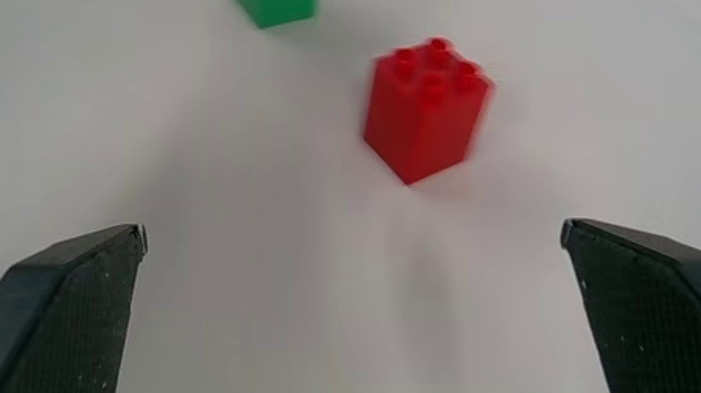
The estimated width of the red cube near (429,93) is 1.9 inches.
